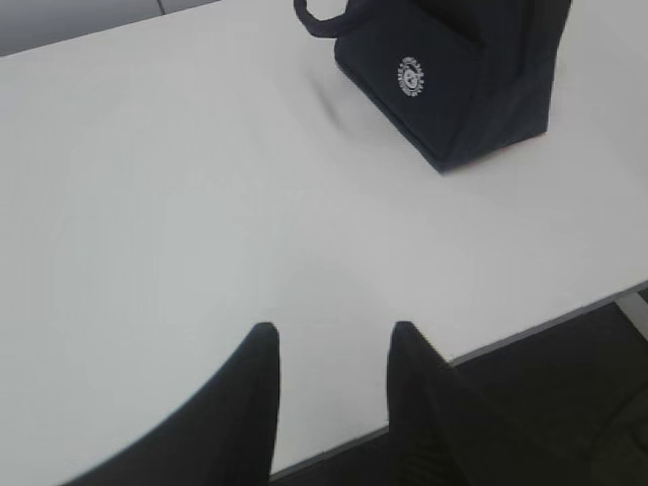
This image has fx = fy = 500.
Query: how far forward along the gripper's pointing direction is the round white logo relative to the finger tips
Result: 365 millimetres
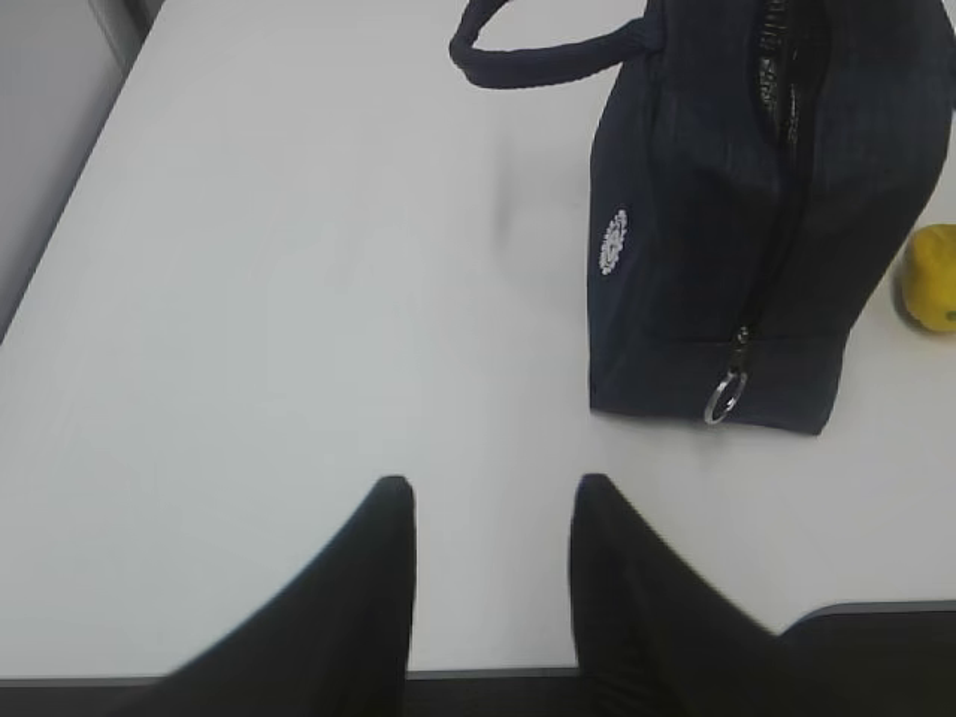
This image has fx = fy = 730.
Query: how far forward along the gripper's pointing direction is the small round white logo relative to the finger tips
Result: 291 millimetres
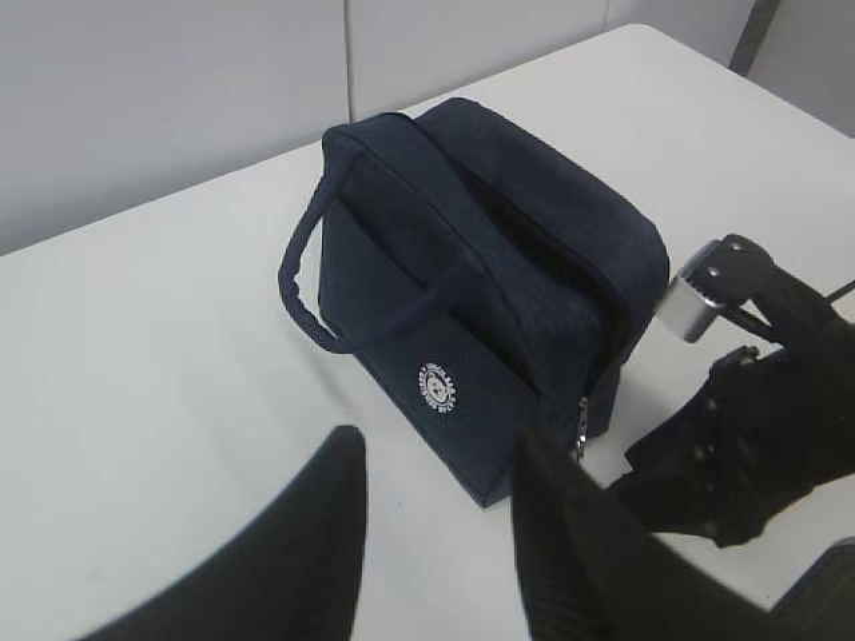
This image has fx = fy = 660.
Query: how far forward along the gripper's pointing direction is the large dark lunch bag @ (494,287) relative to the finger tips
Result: 213 millimetres
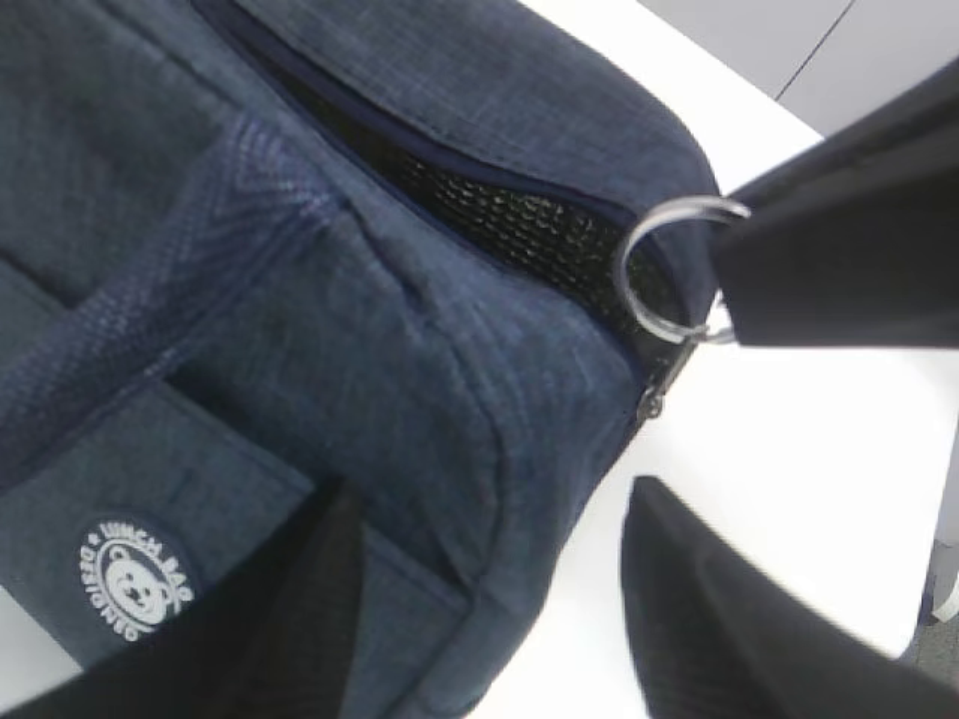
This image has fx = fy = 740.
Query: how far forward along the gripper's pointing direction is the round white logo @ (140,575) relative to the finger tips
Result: 38 millimetres
